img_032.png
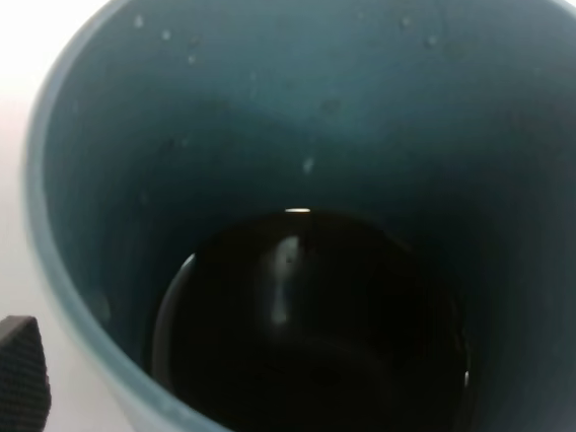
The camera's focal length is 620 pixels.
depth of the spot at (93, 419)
16.1 cm.
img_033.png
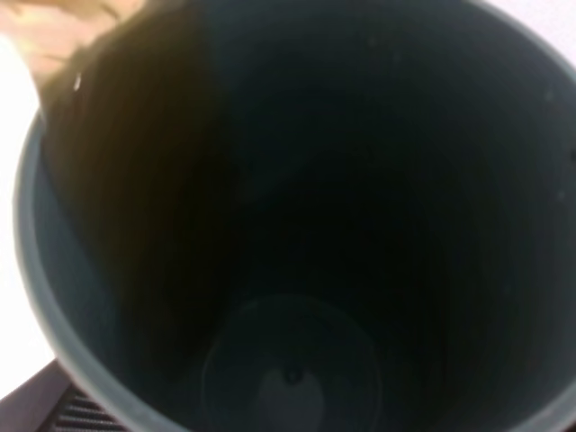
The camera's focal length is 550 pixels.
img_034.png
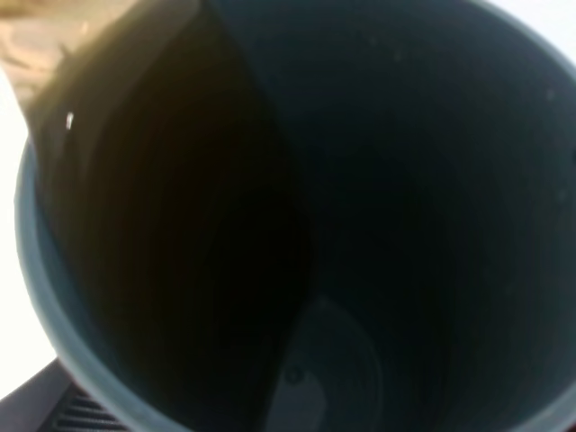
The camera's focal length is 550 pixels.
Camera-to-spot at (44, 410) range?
7.9 cm.
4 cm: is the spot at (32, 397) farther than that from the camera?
Yes.
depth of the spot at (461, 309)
12.7 cm.
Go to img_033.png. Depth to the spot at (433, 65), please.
10.0 cm.
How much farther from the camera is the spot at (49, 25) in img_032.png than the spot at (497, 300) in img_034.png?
13.3 cm.
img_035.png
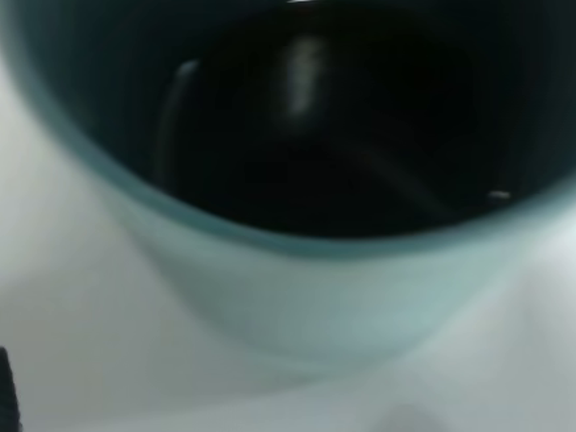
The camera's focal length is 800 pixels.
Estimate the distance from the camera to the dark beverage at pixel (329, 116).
19.8 cm.
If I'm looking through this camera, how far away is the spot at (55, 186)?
19.6 cm.
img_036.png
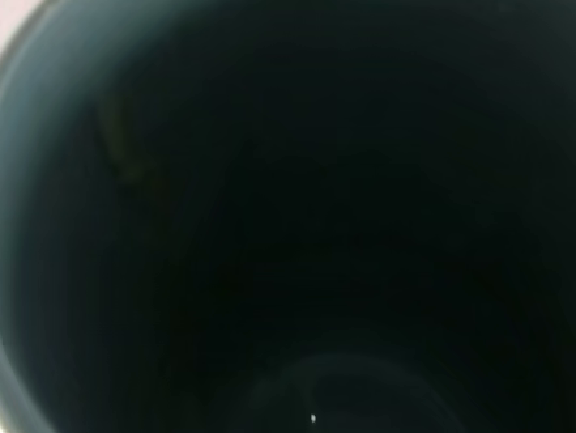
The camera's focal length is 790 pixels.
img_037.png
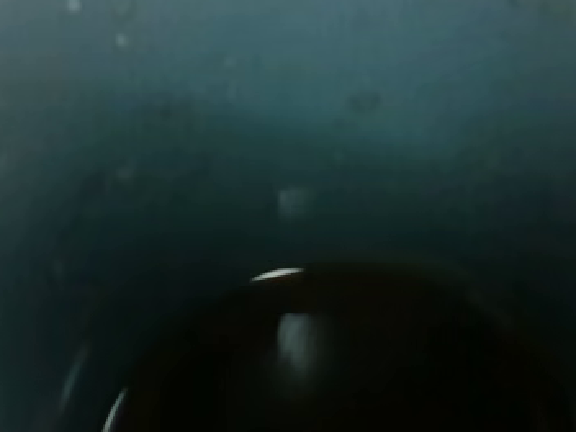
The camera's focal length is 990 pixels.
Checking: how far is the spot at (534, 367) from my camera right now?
16.7 cm.
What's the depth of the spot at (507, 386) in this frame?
16.9 cm.
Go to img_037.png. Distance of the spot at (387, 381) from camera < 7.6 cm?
No.
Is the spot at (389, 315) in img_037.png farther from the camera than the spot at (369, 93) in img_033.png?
Yes.
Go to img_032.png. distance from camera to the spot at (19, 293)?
17.8 cm.
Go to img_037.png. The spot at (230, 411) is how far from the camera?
17.0 cm.
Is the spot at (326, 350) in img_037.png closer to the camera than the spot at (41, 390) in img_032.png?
No.
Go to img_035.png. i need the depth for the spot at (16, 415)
12.2 cm.
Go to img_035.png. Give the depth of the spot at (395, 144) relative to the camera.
19.7 cm.
